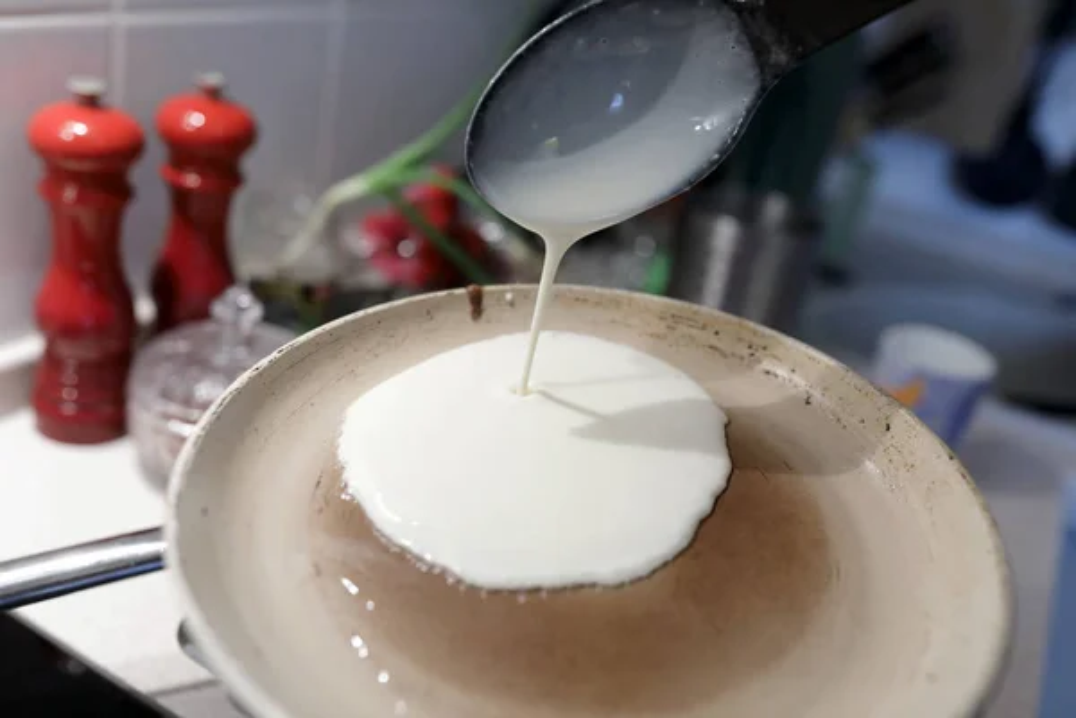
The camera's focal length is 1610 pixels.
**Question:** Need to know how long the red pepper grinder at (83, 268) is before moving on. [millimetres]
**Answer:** Approximately 190 mm.

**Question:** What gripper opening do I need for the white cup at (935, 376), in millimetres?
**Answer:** That'd be about 73 mm.

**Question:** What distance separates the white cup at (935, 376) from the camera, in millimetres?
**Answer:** 997 mm or so.

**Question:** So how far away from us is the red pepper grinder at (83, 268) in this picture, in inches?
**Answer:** 33.6 in, roughly.

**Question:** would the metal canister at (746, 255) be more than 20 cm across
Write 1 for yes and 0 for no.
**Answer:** 0

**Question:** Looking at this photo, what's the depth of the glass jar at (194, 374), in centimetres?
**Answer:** Roughly 85.4 cm.

